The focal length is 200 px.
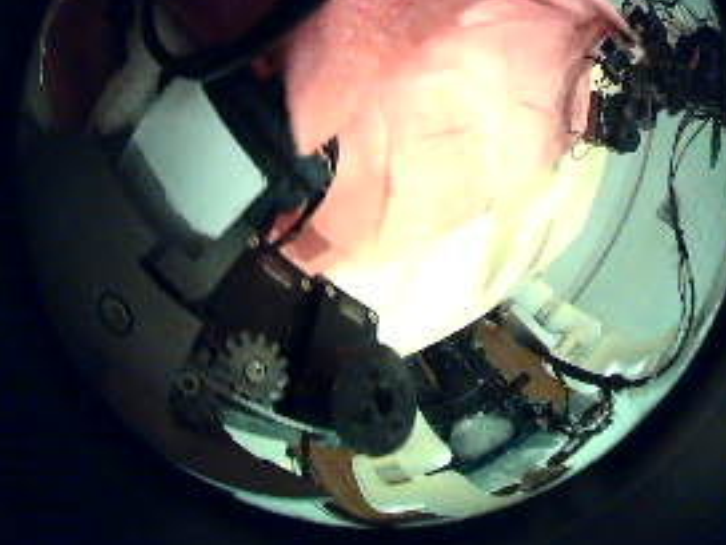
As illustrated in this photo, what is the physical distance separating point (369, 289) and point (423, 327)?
180mm

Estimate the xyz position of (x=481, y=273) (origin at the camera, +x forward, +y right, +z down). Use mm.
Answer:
(304, 180, 17)

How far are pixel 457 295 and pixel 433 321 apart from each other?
0.069 m

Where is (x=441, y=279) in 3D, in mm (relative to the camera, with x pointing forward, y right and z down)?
(265, 99, 14)

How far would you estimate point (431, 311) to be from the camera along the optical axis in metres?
0.326

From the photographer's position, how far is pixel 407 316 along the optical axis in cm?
30.8

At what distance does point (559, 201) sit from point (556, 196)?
33 millimetres

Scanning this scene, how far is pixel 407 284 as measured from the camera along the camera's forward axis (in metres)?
0.245

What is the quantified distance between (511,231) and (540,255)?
24.1cm

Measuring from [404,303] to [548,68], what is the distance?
32.8 cm

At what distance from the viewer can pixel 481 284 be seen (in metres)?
0.333

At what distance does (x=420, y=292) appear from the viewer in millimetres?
269

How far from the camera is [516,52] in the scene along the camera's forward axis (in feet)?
0.209

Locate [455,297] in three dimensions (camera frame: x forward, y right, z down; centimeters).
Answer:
(32.5, 14.0, 4.9)

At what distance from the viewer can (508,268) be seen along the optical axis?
0.342 meters

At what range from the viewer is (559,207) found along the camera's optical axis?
0.935 feet

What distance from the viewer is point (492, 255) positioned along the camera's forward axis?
276 mm
